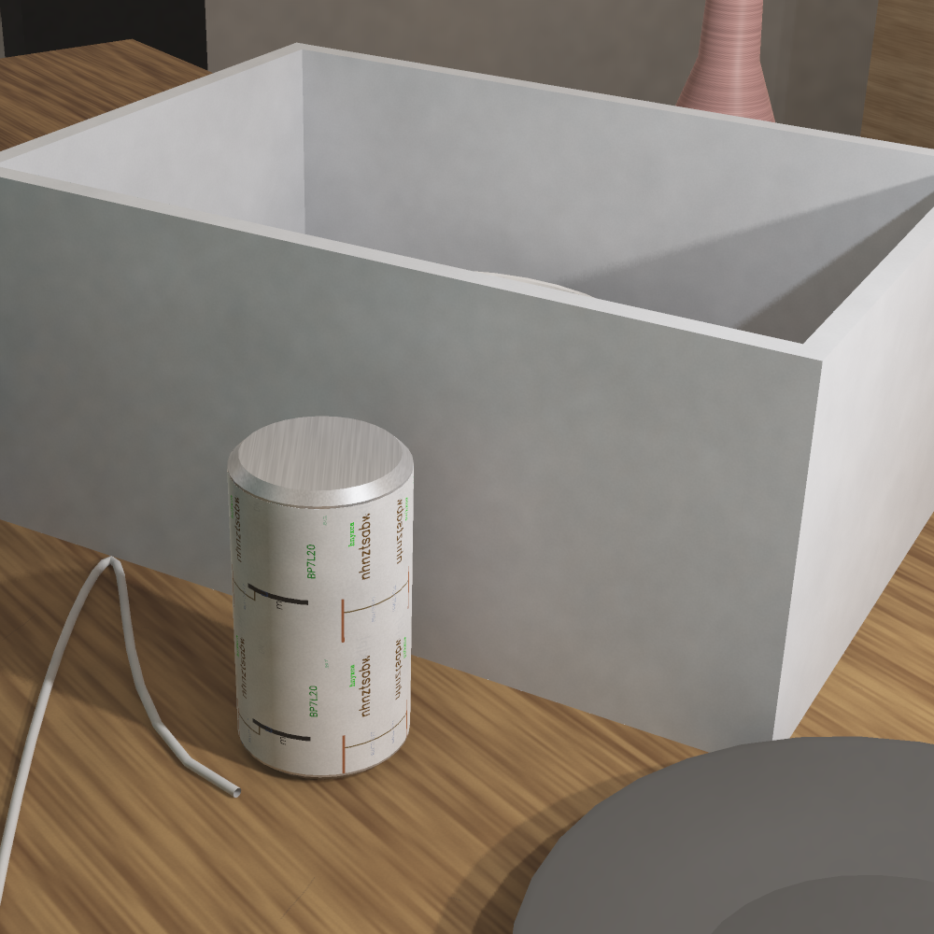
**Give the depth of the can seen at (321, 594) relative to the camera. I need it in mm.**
605

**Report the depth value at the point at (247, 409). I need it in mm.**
712

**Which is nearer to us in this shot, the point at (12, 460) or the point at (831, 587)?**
point at (831, 587)

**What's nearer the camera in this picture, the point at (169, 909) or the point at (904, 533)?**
point at (169, 909)

